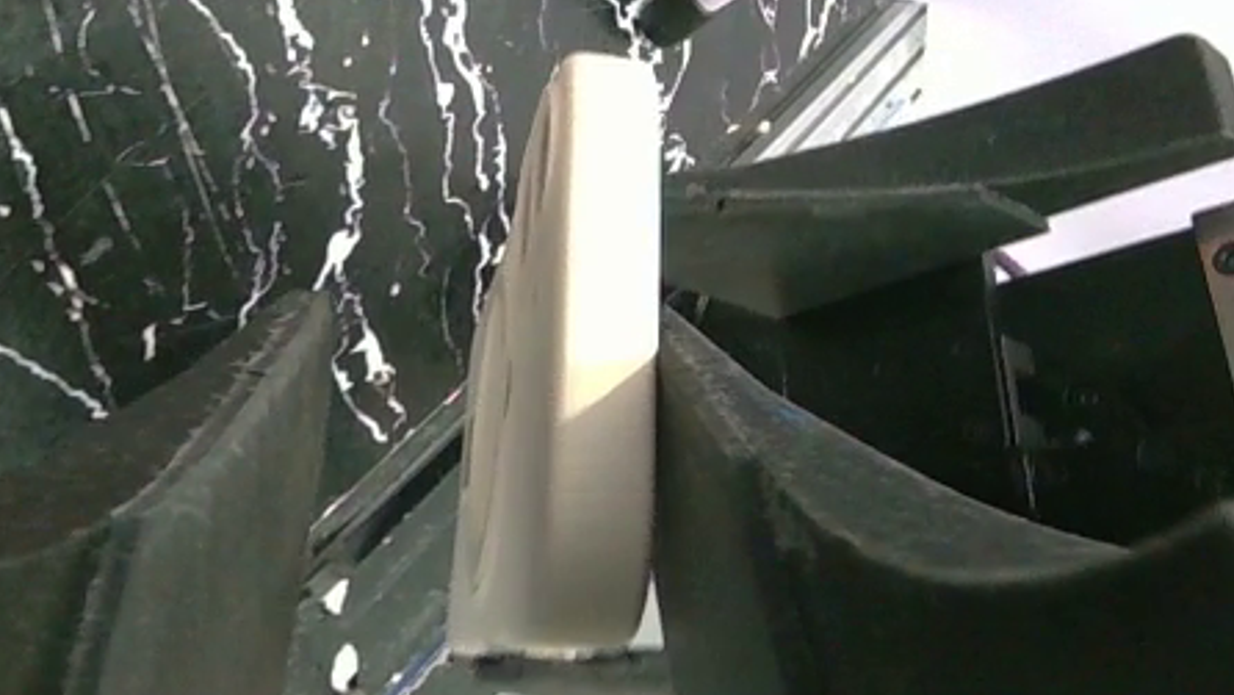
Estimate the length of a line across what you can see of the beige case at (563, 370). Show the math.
Real span ≈ 7.1 cm
Edge pixels: (545, 655), (585, 55)
Span in the image = √((585 − 545)² + (655 − 55)²) = 601 px
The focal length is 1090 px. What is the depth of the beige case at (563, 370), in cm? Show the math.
Depth = focal length × real span / span in the image = 1090 × 7.1 / 601 = 12.9 cm
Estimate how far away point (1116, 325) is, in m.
0.19
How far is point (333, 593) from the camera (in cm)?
34.0
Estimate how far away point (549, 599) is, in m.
0.12
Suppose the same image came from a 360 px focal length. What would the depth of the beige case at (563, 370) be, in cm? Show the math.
Depth = focal length × real span / span in the image = 360 × 7.1 / 601 = 4.3 cm
